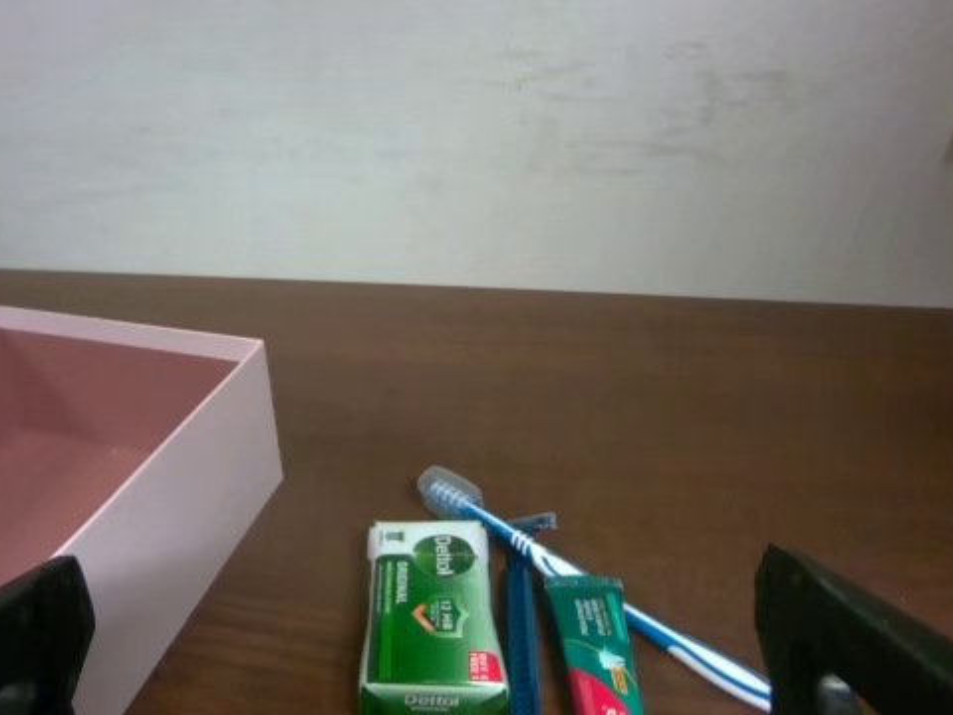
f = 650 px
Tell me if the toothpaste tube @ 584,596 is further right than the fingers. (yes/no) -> yes
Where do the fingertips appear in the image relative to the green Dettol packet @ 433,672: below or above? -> above
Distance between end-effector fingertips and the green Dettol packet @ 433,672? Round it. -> 16 cm
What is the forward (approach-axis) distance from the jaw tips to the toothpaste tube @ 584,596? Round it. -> 14 cm
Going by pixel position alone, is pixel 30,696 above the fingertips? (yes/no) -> no
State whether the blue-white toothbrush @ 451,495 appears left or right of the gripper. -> right
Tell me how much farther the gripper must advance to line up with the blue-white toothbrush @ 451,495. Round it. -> 20 cm
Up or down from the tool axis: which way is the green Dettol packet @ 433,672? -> down
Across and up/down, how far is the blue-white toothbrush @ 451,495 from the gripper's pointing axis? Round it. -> right 3 cm, then down 13 cm
